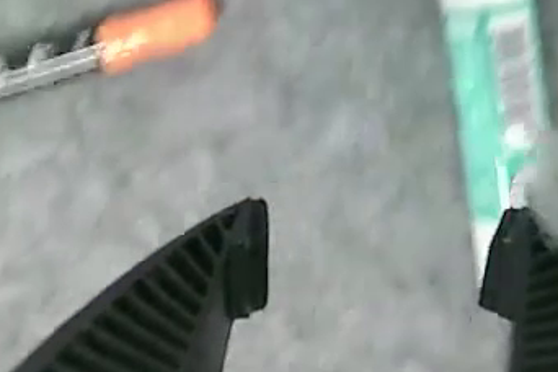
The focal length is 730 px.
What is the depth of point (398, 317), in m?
0.193
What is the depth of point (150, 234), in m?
0.193
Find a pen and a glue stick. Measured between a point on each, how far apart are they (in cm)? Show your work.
Pen: at (4, 82), depth ≈ 18.6 cm
Glue stick: at (500, 70), depth ≈ 16.6 cm
Difference in the image plane ≈ 12.0 cm
Depth difference = 18.6 - 16.6 = 2.0 cm
Distance = √(difference in the image plane² + depth difference²) = √(12.0² + 2.0²) = 12.2 cm
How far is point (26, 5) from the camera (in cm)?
18.6
